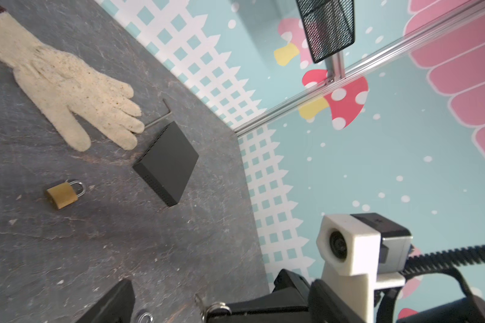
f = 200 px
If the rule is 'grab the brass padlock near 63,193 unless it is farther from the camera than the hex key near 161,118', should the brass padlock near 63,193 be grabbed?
yes
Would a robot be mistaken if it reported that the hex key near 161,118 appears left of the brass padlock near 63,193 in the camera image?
yes
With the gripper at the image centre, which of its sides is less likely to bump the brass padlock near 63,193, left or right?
right
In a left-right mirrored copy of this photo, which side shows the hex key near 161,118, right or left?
right
